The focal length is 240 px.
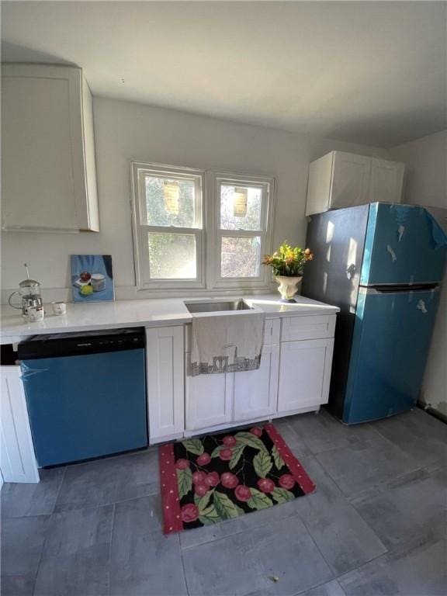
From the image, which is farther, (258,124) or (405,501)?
(258,124)

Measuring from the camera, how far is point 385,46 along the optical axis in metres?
1.27

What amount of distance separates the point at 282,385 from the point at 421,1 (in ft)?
7.11

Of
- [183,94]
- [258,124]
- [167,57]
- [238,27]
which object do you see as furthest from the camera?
[258,124]

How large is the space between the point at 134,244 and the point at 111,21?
4.12 feet

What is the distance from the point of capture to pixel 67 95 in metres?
1.50

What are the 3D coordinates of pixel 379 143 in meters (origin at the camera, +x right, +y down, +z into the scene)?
(1.56, -1.55, 2.42)

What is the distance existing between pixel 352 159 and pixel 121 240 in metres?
2.10

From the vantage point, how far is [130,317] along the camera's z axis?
1.57m

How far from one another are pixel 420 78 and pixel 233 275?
1822mm

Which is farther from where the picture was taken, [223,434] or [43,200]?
[223,434]

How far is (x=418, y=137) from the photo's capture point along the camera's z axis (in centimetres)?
225

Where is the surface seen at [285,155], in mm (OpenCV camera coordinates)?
(593, -1353, 2303)

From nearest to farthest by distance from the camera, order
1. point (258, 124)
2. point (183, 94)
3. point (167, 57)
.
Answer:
point (167, 57) < point (183, 94) < point (258, 124)

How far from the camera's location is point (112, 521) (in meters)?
1.25

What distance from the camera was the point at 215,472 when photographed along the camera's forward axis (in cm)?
154

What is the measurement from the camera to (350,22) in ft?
3.70

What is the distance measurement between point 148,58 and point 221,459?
251cm

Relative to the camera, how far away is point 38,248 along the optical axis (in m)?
1.85

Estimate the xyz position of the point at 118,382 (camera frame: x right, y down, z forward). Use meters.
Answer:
(-0.66, 0.53, 1.51)

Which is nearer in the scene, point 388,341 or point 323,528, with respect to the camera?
point 323,528

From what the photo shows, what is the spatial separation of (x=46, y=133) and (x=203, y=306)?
159cm

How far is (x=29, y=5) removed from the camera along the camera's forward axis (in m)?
1.07
